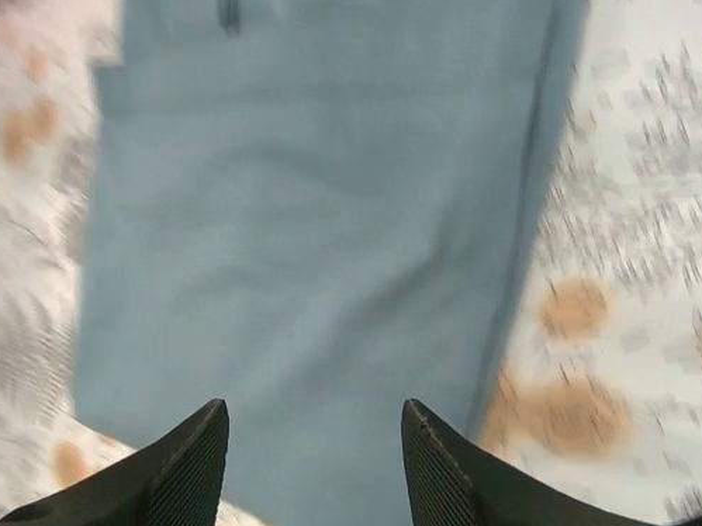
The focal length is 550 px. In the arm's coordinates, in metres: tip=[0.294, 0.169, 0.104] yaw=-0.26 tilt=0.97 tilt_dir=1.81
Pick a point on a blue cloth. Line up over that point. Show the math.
Blue cloth: at (320, 186)
Where the gripper would land: (442, 377)
Error right in the picture: about -0.058 m
Error up in the picture: about 0.082 m
Picture right, in the arm's axes = (cos(yaw), sin(yaw)) = (cos(-0.26), sin(-0.26)) = (0.966, -0.257)
Picture up, in the arm's axes = (-sin(yaw), cos(yaw)) = (0.257, 0.966)
Move = error right * picture right + error up * picture up = -0.058 * (0.966, -0.257) + 0.082 * (0.257, 0.966) = (-0.035, 0.094) m
New position = tip + move = (0.294, 0.169) + (-0.035, 0.094) = (0.259, 0.263) m
Distance to move = sqrt((-0.035)^2 + 0.094^2) = 0.100 m
Lined up before the move (within 0.02 m)? 0.100 >= 0.02, so no
